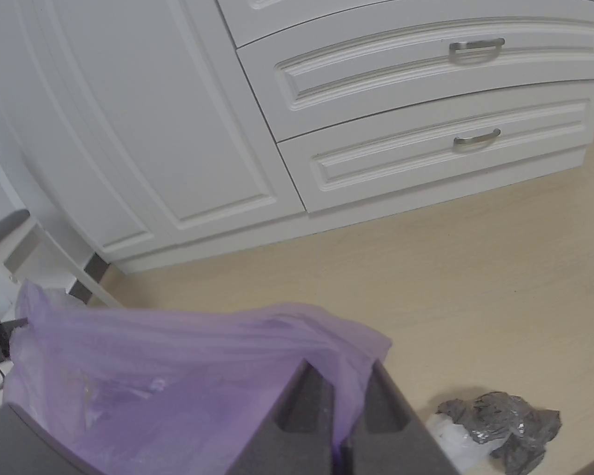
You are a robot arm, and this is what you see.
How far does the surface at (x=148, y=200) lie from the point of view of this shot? From where the picture was taken, the surface at (x=148, y=200) is about 577 millimetres away.
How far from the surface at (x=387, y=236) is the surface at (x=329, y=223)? From the surface at (x=329, y=223) to the surface at (x=387, y=236) it is 147 millimetres.
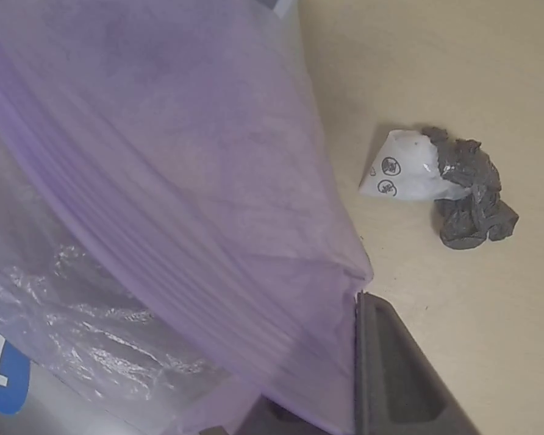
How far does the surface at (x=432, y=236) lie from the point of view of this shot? From where the picture was taken, the surface at (x=432, y=236) is about 376 millimetres away.
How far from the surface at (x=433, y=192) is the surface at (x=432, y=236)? From the surface at (x=432, y=236) to the surface at (x=433, y=192) it is 75 millimetres.
